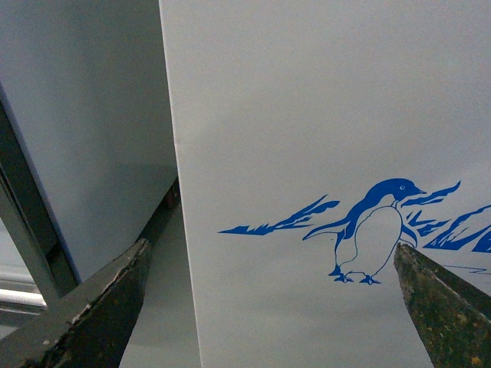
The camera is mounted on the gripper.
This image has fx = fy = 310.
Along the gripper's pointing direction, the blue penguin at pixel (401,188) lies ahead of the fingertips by 0.143 metres.
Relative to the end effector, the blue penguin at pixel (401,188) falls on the right.
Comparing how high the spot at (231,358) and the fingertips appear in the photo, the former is lower.
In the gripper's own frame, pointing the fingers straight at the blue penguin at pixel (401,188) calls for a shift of 0.122 metres to the right and 0.058 metres down.
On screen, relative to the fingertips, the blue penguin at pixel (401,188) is higher.
